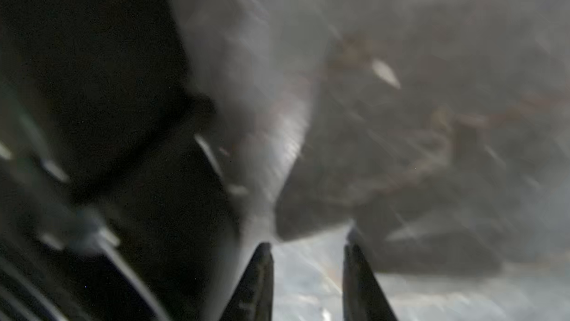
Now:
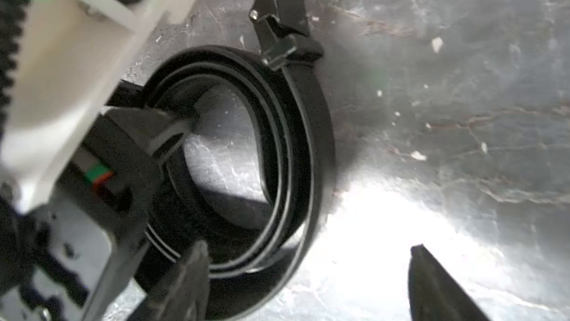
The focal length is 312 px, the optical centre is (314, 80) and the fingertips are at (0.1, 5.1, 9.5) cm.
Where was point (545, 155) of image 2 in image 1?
[365, 126]
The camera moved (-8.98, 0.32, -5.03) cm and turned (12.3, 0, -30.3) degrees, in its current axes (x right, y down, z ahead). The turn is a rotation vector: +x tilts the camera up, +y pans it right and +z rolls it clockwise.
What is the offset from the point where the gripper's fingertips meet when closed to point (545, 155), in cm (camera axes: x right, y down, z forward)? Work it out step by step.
Same point in image 1: (365, 126)
Lens distortion: small
Without the rotation = (365, 126) rotated by (-12.3, 0, 30.3) degrees = (318, 216)
Shift in x = 318 - 545 = -227 px
Pixels from centre = 318 - 314 = 4 px
Depth = (focal length × move right - pixels from centre × move ahead) / shift = (312 × (-8.98) - 4 × (-5.03)) / (-227) = (-2801.76 - (-20.12)) / (-227) = -2781.64 / (-227) = 12.3 cm
Right of the camera ≈ 9.2 cm
Down from the camera ≈ 2.7 cm
From the fingertips = (right, down, depth) - fingertips = (9.2, 2.7, 12.3) - (0.1, 5.1, 9.5) = (9.1, -2.4, 2.8) cm
Between the fingers? no
